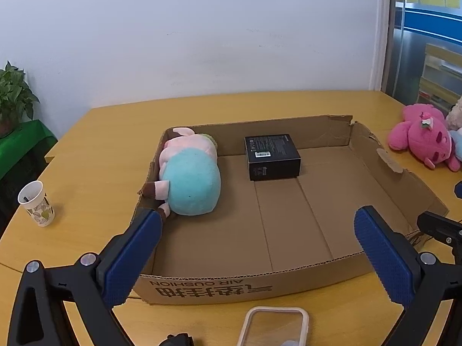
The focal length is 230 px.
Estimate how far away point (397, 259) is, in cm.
6.5
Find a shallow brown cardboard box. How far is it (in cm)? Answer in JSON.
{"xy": [390, 181], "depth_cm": 39.7}
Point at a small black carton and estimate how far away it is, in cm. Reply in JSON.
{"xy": [273, 157], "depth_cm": 43.8}
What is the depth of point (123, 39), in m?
0.728
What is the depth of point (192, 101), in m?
0.853
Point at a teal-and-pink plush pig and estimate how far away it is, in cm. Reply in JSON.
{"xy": [190, 177], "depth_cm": 32.0}
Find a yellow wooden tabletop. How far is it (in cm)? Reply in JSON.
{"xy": [105, 150], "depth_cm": 54.0}
